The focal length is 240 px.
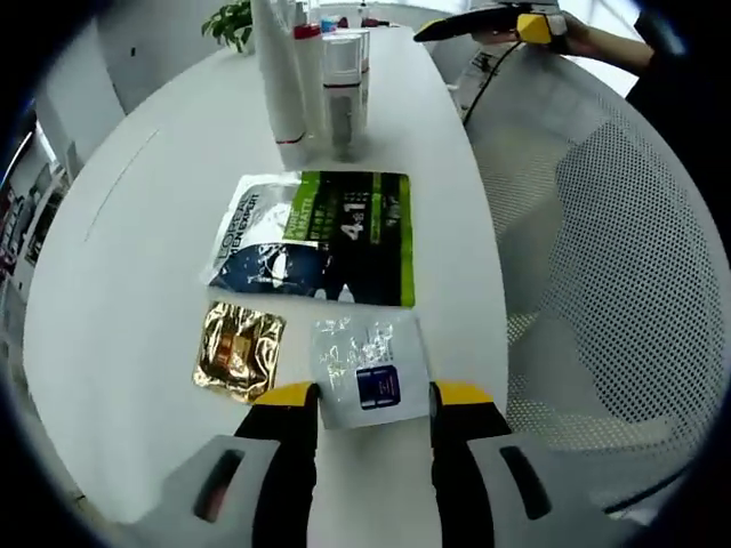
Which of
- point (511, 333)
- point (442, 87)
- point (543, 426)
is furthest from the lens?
point (442, 87)

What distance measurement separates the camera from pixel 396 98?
28.5 cm

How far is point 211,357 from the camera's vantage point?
0.133 m

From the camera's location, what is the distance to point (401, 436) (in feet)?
0.402

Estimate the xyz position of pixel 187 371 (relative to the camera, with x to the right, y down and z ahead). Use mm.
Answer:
(-132, 71, 127)

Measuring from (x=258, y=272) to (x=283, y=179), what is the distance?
0.092m

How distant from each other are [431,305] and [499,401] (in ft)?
0.282

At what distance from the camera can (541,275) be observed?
16.4 centimetres

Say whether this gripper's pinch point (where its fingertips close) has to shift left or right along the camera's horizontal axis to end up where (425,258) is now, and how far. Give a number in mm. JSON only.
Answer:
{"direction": "right", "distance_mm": 43}

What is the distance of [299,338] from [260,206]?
0.374 ft

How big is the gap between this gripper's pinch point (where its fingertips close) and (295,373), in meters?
0.047

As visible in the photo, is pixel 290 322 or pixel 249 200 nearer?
pixel 290 322

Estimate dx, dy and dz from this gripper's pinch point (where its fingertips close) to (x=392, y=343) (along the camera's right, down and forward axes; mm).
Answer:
(14, -13, 3)

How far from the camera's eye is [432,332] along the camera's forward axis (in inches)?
5.93

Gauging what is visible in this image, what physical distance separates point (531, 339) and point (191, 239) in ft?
0.990

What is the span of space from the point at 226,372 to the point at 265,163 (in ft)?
0.641

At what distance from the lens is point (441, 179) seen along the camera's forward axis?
20.9cm

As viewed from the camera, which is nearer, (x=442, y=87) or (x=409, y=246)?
(x=409, y=246)

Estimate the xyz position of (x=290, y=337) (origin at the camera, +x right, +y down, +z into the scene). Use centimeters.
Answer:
(-5.1, 4.1, 14.5)

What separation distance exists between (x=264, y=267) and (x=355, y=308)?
70 mm

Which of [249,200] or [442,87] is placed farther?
[442,87]

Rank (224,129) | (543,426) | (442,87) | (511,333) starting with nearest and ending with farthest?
(543,426), (511,333), (224,129), (442,87)

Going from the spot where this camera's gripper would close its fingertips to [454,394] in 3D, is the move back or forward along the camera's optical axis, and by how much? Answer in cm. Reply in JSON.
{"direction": "back", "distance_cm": 3.7}

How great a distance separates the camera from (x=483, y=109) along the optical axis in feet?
0.768

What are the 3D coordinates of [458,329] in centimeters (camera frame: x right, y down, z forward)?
(5.9, 3.8, 15.2)

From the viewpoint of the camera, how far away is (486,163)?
23.1cm

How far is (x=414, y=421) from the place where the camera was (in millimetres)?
127
